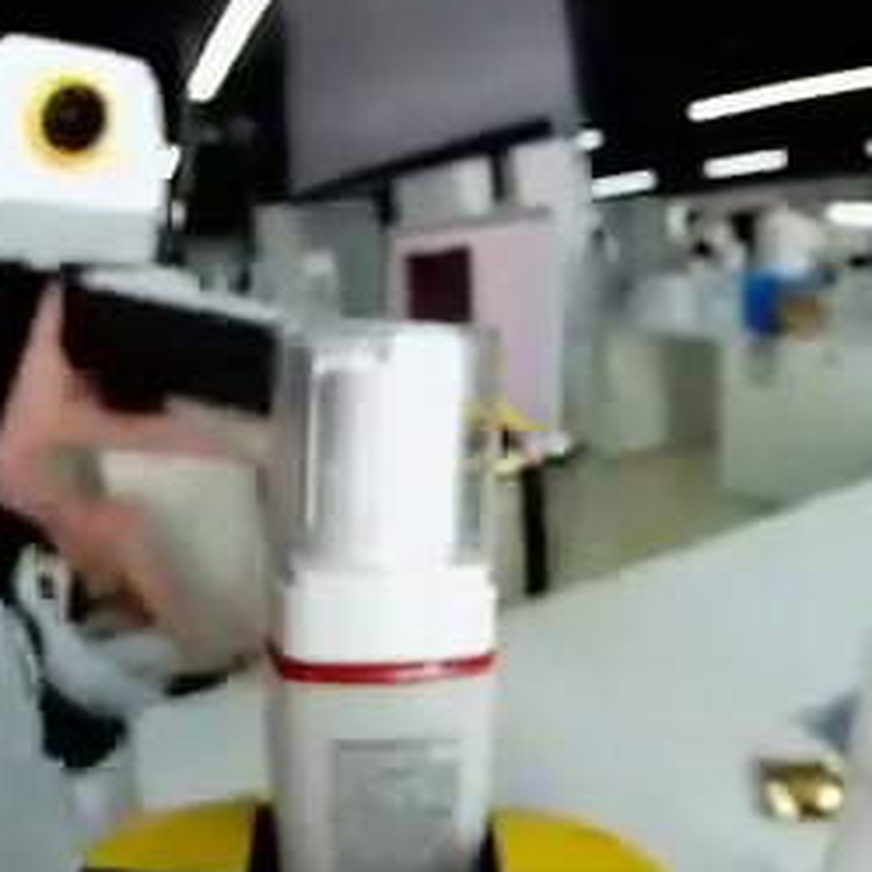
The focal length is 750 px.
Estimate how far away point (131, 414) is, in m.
0.22
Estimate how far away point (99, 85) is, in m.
0.18
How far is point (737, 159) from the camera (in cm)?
452.7
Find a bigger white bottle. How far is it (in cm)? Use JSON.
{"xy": [383, 464], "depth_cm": 8.3}
